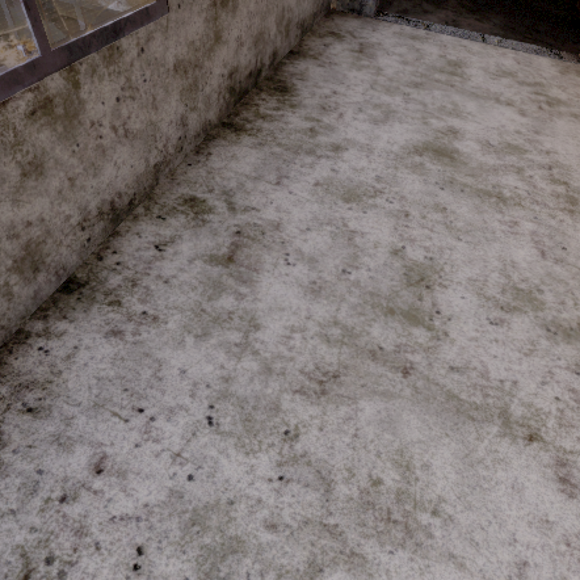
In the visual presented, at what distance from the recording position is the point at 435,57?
4.00m

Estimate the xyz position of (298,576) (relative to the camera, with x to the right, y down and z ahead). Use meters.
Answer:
(0.03, 0.84, 1.32)

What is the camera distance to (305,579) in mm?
1319

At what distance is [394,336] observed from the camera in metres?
1.87

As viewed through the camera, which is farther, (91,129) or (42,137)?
(91,129)

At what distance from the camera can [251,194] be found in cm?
243

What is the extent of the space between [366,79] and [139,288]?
9.14 ft

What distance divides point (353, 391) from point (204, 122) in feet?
6.46

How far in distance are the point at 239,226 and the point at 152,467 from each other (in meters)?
1.22

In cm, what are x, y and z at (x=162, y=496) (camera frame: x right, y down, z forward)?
(-40, 65, 145)

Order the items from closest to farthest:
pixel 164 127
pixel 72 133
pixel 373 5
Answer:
pixel 72 133, pixel 164 127, pixel 373 5

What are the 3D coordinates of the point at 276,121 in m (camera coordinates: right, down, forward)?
(-0.09, -1.23, 2.97)

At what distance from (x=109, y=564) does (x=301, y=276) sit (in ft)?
4.15

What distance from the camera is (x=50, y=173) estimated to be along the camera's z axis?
5.52 ft

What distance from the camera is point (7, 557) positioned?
1.34m

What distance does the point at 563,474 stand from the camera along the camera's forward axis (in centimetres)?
152

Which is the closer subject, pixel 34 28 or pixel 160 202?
pixel 34 28

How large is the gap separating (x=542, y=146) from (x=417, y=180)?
1.26 metres

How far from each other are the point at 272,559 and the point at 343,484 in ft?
1.01

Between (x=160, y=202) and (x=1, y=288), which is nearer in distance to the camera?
(x=1, y=288)

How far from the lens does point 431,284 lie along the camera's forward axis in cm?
207

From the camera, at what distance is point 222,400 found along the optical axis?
65.0 inches

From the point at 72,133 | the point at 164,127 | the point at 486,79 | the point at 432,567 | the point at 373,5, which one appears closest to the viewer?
the point at 432,567
